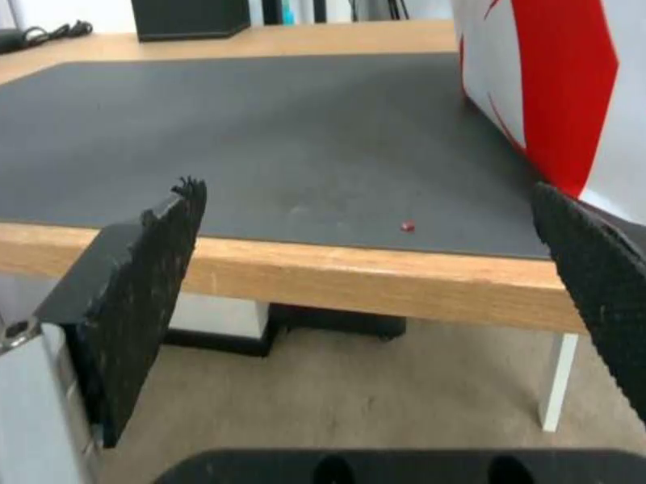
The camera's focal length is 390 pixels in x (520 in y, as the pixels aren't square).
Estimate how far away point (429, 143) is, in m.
0.351
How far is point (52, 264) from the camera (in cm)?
29.5
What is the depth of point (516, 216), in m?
0.262
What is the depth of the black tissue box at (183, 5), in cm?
77.3
